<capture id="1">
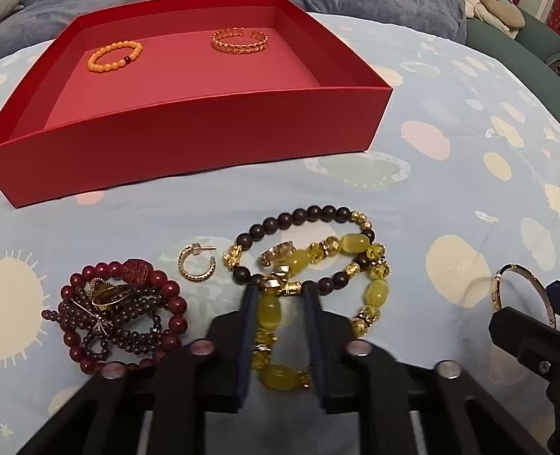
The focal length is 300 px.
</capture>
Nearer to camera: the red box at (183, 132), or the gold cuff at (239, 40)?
the red box
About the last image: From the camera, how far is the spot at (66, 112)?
approx. 7.2 in
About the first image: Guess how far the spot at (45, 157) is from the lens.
approx. 4.5 in
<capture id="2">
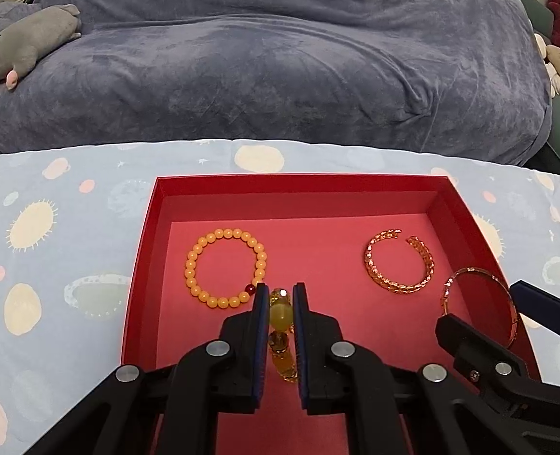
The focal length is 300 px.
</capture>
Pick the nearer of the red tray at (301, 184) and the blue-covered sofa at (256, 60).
the red tray
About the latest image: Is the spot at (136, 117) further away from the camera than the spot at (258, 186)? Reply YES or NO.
YES
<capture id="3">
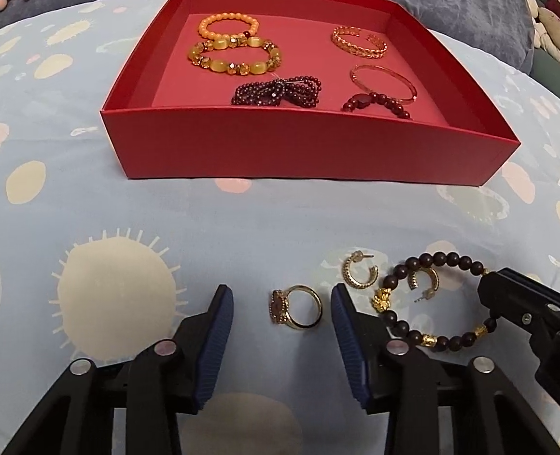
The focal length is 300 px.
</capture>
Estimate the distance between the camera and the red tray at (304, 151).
approx. 5.5 in
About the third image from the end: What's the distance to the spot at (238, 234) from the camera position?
approx. 5.7 in
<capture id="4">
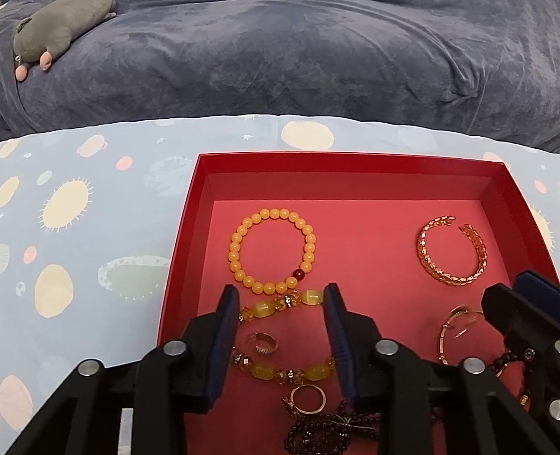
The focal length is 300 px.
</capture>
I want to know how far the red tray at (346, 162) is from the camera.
approx. 7.7 in
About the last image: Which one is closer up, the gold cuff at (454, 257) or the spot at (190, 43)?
the gold cuff at (454, 257)
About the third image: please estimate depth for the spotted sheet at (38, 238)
approx. 4.7 in
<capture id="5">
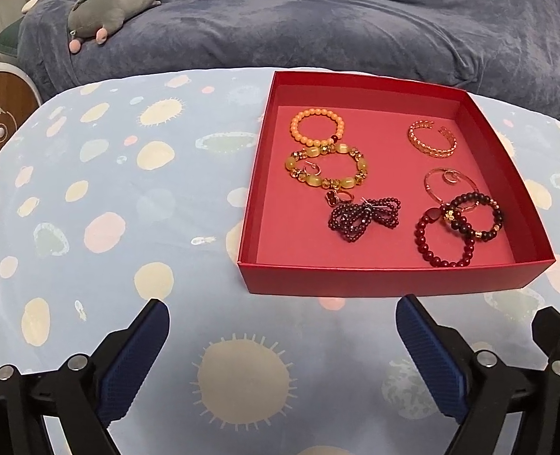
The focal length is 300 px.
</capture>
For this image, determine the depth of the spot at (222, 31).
approx. 27.7 in
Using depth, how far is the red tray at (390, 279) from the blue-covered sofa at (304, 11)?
approx. 33.2 in
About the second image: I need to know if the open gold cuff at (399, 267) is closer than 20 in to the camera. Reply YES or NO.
YES
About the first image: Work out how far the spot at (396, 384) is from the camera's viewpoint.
approx. 2.5 in
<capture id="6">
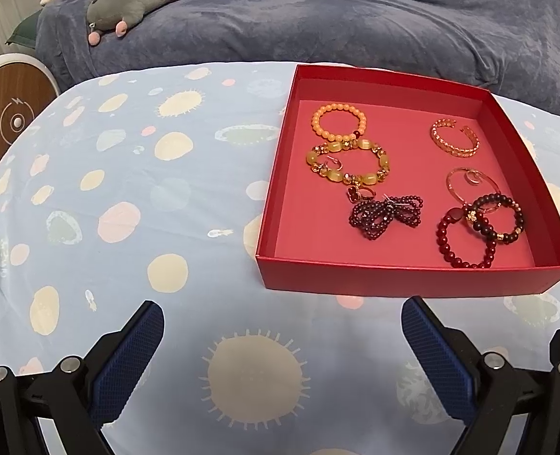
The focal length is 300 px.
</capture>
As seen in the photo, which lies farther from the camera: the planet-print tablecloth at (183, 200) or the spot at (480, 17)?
the spot at (480, 17)
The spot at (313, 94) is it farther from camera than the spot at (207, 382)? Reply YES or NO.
YES
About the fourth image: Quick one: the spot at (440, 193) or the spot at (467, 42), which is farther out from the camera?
the spot at (467, 42)
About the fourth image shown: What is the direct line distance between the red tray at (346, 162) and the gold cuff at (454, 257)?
approx. 4.3 in
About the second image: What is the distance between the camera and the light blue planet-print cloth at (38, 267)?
approx. 7.6 in
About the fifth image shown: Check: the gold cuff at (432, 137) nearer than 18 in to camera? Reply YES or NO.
YES
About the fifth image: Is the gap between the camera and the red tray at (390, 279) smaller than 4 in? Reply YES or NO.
NO
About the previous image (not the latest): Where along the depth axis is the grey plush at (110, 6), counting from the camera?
approx. 27.1 in
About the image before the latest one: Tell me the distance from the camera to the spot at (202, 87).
approx. 15.1 in
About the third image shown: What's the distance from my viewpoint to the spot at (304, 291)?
approx. 5.2 in
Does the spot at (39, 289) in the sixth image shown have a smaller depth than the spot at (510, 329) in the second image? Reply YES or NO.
NO
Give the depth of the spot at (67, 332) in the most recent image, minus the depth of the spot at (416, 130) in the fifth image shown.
-4.8 in
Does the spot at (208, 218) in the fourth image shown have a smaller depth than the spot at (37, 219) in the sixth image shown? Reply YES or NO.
YES
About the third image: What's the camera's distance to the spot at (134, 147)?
approx. 4.9 in
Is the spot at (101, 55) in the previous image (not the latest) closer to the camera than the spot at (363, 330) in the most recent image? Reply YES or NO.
NO
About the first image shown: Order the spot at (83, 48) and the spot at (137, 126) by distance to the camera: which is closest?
the spot at (137, 126)
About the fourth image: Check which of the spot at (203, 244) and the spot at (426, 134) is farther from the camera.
the spot at (426, 134)
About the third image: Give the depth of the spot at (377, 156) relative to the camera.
approx. 5.8 in
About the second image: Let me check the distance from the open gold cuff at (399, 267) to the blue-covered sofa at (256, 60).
approx. 23.5 in
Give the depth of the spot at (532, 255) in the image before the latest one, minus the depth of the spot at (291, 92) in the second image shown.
-18.2 in
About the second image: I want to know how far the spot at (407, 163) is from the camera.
approx. 12.2 in
